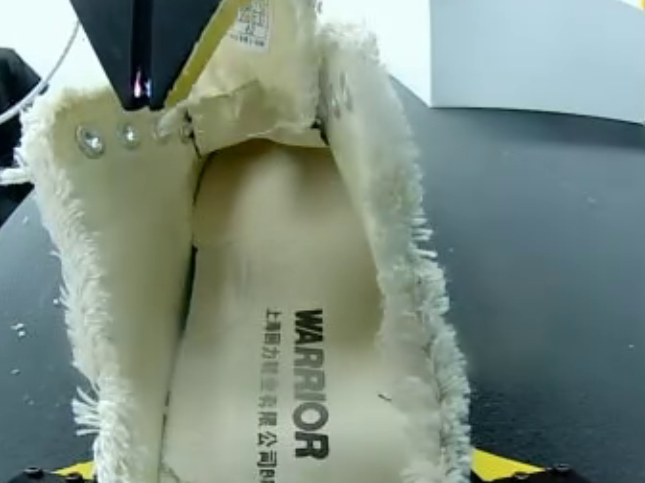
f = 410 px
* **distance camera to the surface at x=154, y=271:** 10.7 cm.
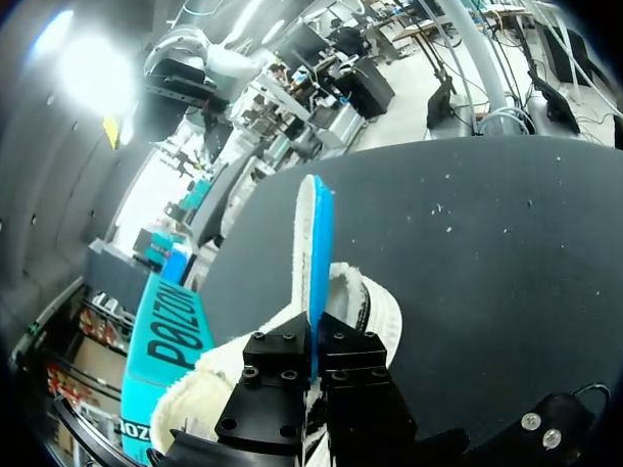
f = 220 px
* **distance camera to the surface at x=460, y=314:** 11.4 cm.
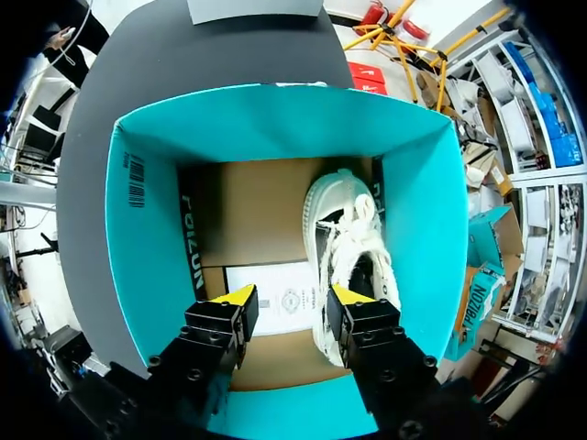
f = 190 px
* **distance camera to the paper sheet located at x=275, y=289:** 25.0 cm.
